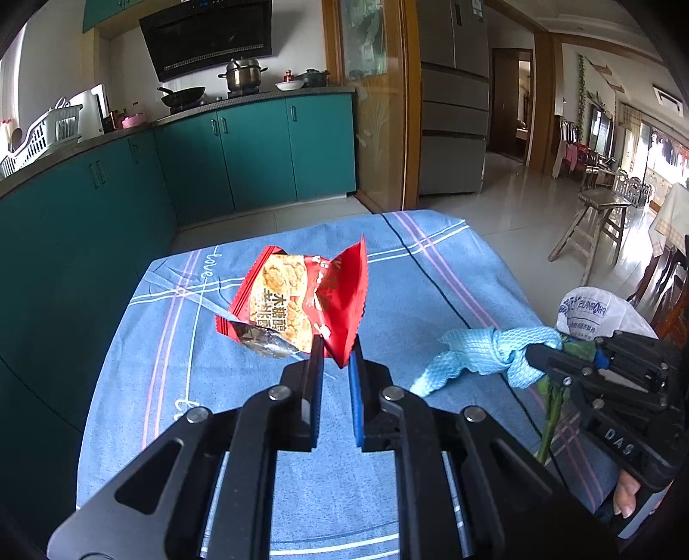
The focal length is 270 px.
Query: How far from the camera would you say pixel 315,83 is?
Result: 1.43 m
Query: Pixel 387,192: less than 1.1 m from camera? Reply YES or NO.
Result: NO
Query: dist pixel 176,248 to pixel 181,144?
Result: 0.65 m
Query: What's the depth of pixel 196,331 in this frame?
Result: 0.27 m
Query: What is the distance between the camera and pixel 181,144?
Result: 1.28 m
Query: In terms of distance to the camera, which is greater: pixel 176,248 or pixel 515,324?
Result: pixel 176,248
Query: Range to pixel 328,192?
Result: 1.79 m
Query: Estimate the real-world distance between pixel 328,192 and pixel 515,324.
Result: 1.69 m
